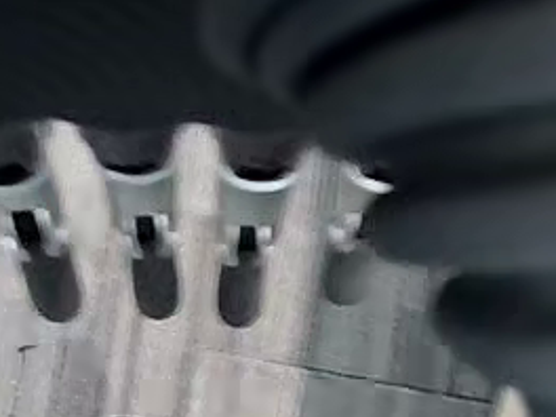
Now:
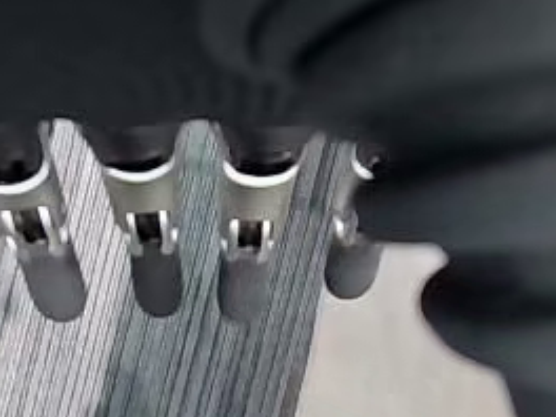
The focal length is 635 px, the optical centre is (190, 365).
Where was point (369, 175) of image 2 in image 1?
on the gripper
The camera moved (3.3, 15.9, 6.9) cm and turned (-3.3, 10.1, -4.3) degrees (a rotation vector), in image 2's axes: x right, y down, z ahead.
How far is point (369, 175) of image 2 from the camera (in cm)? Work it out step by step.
Same point in image 1: it moves with the camera, so can't triangulate
Depth by eye ≈ 7.2 cm
